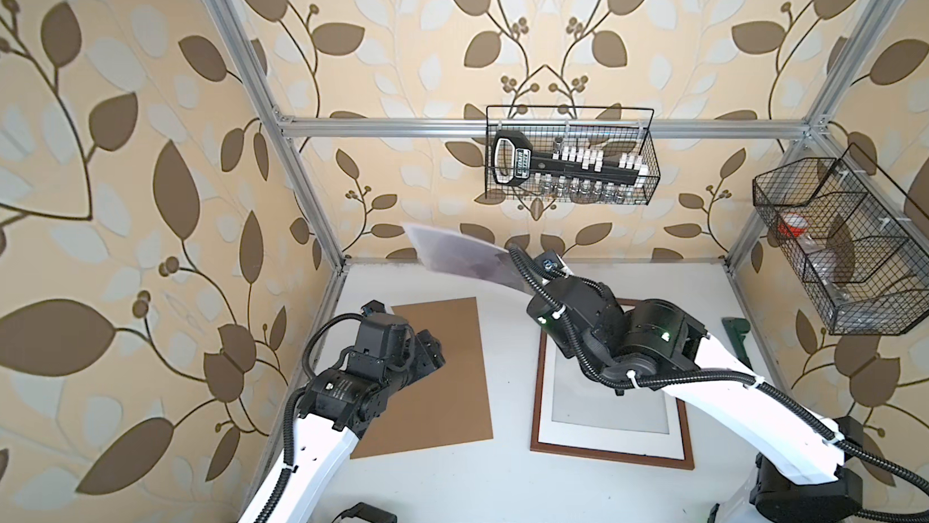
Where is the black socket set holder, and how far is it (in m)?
(515, 159), 0.862 m
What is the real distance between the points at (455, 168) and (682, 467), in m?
0.847
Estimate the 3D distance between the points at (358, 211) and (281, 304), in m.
0.320
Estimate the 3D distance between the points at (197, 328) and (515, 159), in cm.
66.9
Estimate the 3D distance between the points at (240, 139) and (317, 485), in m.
0.754
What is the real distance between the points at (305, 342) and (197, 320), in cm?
40.0
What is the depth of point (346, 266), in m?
1.256
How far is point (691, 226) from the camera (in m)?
1.170
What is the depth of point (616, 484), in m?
0.860
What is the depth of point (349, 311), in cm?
112.7
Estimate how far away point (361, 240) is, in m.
1.212
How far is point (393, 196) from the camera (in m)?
1.095
